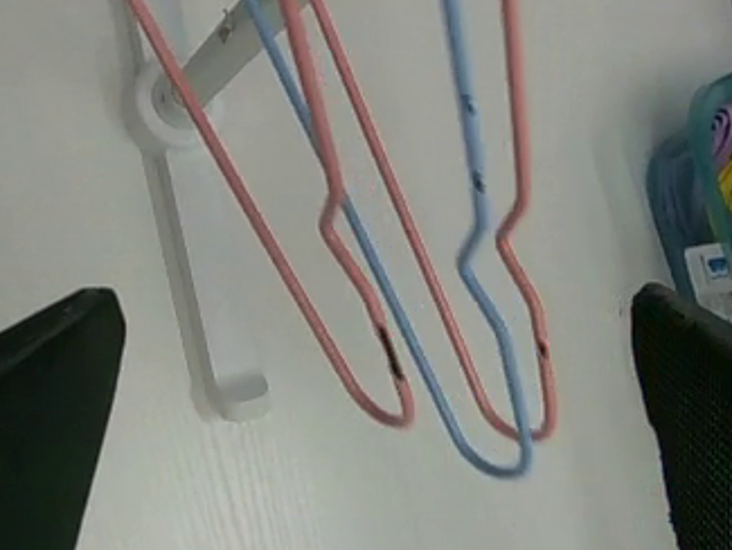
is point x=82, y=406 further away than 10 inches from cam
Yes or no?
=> No.
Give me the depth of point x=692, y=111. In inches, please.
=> 26.1 inches.
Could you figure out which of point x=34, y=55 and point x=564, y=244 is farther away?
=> Point x=564, y=244.
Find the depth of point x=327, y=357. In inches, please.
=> 22.0 inches.
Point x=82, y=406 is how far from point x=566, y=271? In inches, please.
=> 22.5 inches.
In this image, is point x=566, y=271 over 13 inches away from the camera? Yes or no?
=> Yes.
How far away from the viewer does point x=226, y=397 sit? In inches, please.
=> 19.8 inches.
